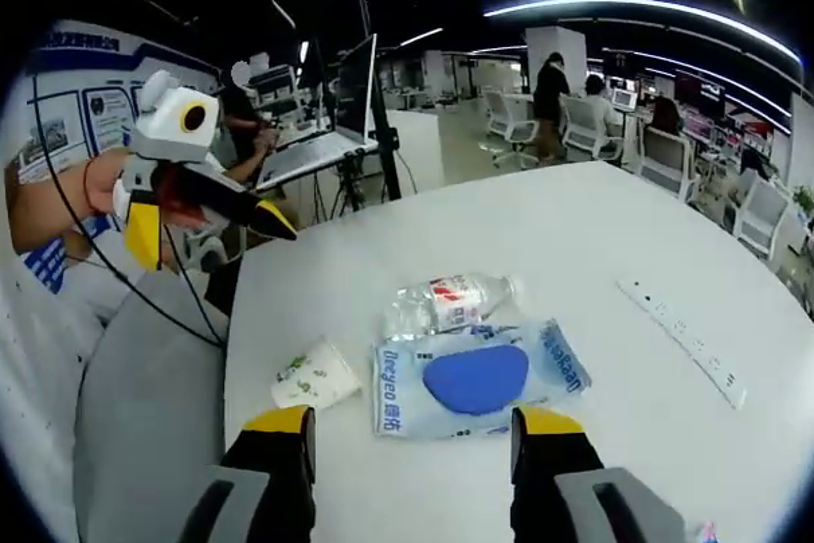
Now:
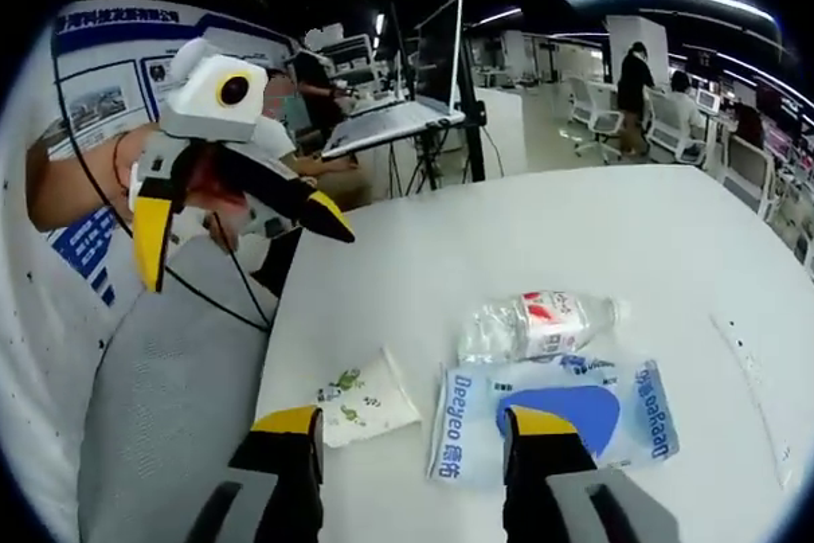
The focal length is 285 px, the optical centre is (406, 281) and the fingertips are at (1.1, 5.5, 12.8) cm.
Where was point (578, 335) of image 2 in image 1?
[478, 307]
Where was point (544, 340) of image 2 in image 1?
[450, 314]
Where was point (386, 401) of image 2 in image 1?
[330, 371]
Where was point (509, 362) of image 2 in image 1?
[427, 336]
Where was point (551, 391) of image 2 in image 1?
[465, 354]
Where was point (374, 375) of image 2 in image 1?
[319, 354]
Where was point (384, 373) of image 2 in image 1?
[328, 351]
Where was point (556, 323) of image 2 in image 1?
[458, 299]
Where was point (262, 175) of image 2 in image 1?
[217, 189]
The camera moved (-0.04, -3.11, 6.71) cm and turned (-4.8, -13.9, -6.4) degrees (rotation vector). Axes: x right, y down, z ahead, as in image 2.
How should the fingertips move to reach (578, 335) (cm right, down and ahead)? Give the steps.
Match in image 1: (478, 307)
Lens distortion: too large to triangulate
Depth ≈ 21.4 cm
Right of the camera ≈ 15.1 cm
Down from the camera ≈ 4.7 cm
Offset = (right, down, depth) - fingertips = (15.1, 4.7, 21.4) - (1.1, 5.5, 12.8) = (14.0, -0.8, 8.6) cm
Would closing now pinch that exact spot? no
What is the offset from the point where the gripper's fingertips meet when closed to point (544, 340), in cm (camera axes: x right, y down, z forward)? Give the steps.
Match in image 1: (450, 314)
Lens distortion: too large to triangulate
Depth ≈ 21.9 cm
Right of the camera ≈ 11.8 cm
Down from the camera ≈ 5.0 cm
Offset = (right, down, depth) - fingertips = (11.8, 5.0, 21.9) - (1.1, 5.5, 12.8) = (10.7, -0.5, 9.1) cm
Would closing now pinch that exact spot? no
